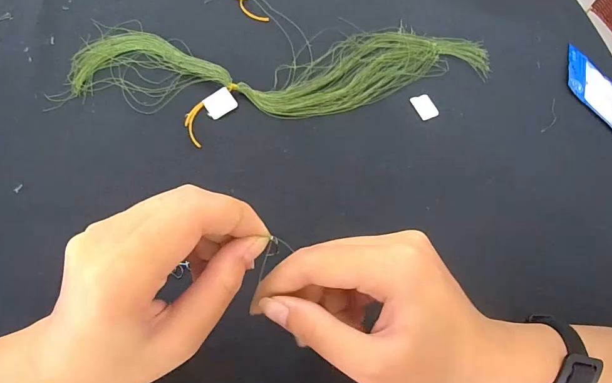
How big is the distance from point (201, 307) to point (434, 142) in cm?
21.4

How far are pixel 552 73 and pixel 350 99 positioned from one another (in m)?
0.249

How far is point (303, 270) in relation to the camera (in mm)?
160

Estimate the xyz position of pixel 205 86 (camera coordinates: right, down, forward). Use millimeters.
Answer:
(-72, -76, 266)

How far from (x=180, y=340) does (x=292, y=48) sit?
23.7 centimetres

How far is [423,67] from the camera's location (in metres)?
0.309

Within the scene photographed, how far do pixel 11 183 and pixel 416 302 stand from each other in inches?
10.37

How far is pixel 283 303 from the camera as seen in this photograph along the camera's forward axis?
0.527ft

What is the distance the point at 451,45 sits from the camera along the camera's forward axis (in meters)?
0.324

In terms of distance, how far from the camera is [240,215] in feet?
0.467

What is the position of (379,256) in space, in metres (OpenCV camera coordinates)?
(0.030, 0.026, 0.151)

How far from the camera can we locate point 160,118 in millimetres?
251

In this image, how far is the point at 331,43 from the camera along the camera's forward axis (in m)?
0.302

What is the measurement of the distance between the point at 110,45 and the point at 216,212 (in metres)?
0.227

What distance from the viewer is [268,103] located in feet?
0.879

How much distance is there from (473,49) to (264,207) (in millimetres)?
252

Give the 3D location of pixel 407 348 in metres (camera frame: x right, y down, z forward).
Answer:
(0.041, 0.061, 0.140)

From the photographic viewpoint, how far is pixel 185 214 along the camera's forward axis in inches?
4.87
